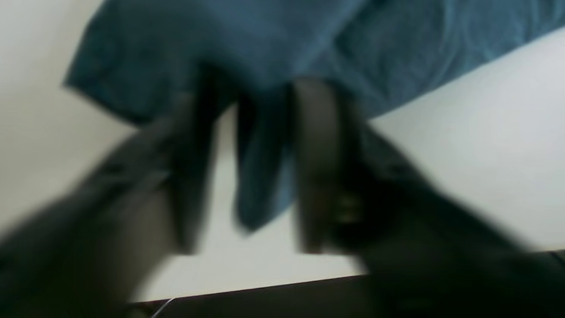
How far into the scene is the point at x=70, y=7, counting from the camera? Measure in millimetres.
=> Around 200 mm.
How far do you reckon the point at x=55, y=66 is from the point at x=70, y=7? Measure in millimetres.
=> About 31 mm, straight-line.
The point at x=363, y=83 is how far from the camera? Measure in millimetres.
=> Its depth is about 175 mm.
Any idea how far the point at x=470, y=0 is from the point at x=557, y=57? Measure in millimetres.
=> Around 69 mm, point to point.
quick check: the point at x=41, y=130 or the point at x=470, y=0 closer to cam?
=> The closer one is the point at x=470, y=0.
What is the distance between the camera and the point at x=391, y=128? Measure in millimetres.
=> Estimated at 209 mm.
